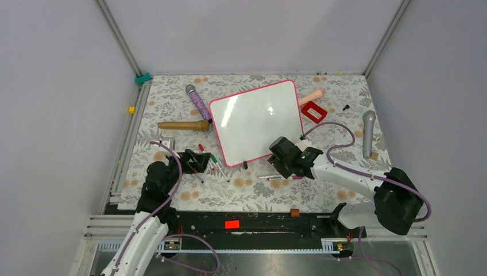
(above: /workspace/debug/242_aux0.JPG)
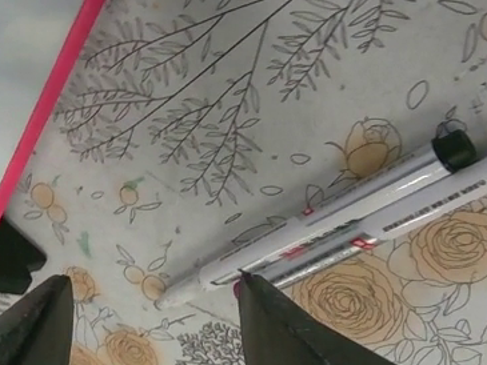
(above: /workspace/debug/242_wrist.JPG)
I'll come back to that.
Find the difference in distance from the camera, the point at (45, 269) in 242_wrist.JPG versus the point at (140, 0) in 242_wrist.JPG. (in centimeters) 6.6
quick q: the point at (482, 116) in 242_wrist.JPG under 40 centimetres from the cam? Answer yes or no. yes
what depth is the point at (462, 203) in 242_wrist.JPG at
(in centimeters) 17.0
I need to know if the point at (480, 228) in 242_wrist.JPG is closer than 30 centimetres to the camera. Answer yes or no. yes
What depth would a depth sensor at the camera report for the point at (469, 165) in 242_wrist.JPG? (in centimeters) 16.9
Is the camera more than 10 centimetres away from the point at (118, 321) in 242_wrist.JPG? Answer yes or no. yes
